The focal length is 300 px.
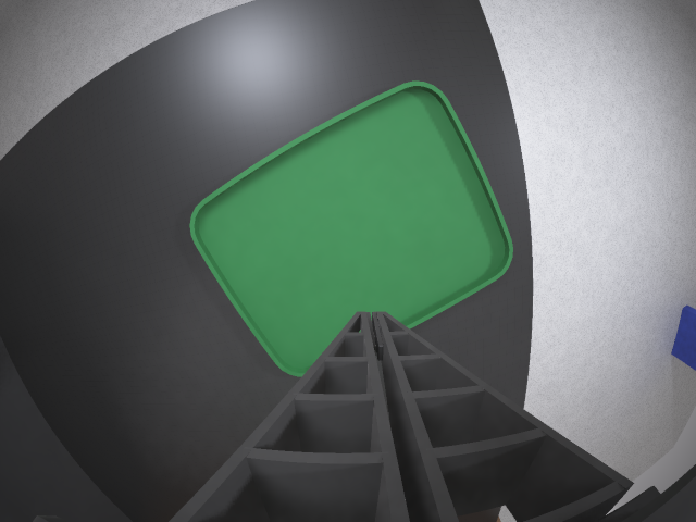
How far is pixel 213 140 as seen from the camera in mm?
288

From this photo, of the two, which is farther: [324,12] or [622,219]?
[622,219]

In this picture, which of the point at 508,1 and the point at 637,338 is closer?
the point at 508,1

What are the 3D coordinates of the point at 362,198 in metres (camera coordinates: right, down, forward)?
(0.015, -0.064, 0.305)

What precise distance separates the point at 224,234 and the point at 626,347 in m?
2.491

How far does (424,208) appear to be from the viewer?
30.9 centimetres

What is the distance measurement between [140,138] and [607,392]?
278.1 centimetres

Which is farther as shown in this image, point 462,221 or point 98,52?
point 98,52

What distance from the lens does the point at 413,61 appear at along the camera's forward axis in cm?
27.1

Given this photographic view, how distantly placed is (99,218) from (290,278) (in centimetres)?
27.7

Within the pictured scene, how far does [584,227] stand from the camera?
4.039ft

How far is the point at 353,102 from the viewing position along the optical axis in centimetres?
28.3

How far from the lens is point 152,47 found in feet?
0.827

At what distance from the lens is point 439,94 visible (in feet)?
0.881

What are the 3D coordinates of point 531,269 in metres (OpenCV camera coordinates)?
(0.229, 0.010, 0.332)

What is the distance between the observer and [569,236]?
124.1 centimetres

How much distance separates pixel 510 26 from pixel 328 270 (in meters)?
1.515

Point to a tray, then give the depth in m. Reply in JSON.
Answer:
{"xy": [356, 225], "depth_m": 0.312}
